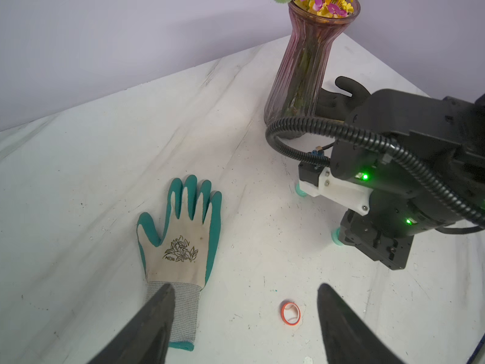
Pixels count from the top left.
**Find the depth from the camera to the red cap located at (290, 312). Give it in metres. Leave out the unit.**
0.282

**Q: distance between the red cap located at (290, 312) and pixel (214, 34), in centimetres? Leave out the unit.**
58.2

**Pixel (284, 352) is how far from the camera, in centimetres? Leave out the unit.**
26.7

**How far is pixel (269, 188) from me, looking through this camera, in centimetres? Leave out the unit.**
37.5

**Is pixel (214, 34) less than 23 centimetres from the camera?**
no

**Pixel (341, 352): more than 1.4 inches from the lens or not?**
yes

